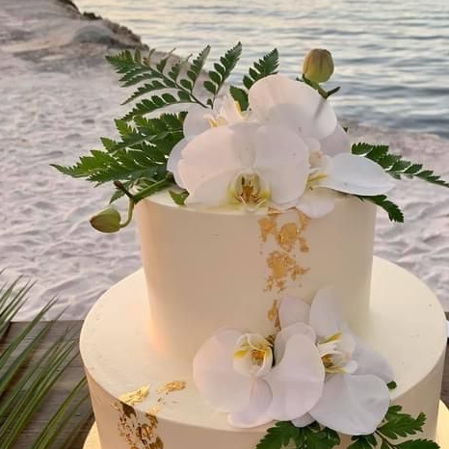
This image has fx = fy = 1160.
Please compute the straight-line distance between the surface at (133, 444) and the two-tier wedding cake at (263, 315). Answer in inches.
5 in
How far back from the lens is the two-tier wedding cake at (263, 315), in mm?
726 mm
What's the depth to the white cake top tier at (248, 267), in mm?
711 mm
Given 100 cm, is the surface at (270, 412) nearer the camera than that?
yes
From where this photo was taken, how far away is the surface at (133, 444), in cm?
75 cm
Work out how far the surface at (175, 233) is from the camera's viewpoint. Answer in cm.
71 cm
